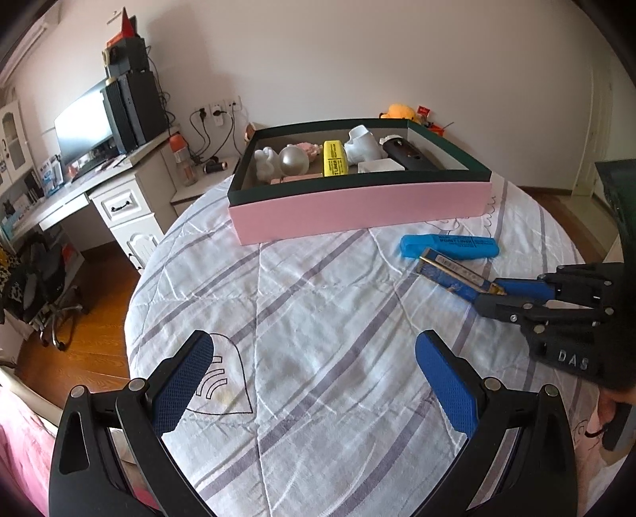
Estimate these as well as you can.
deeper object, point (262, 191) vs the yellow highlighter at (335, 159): yellow highlighter at (335, 159)
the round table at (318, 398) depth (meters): 0.128
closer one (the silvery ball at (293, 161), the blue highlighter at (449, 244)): blue highlighter
